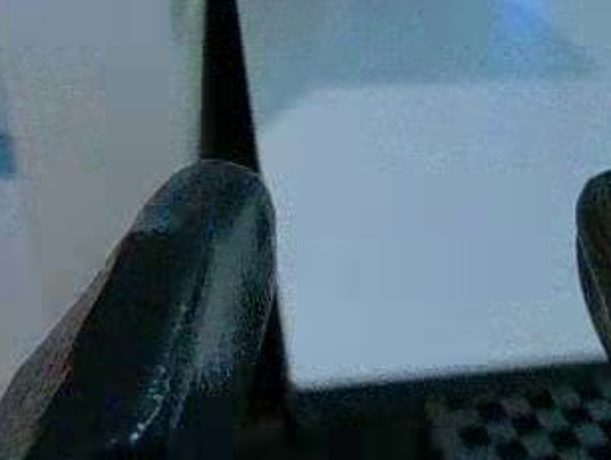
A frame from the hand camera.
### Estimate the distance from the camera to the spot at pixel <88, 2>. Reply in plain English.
Approximately 39.8 centimeters.

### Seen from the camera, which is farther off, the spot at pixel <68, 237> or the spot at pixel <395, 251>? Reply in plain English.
The more distant is the spot at pixel <68, 237>.

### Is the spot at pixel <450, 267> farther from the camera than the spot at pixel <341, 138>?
No

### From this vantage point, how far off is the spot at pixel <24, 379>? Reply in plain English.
I'd say 6.9 centimeters.

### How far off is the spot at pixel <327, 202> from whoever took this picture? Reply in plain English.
Roughly 44.4 centimeters.

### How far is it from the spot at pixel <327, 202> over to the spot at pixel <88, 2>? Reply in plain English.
That's roughly 16.1 centimeters.

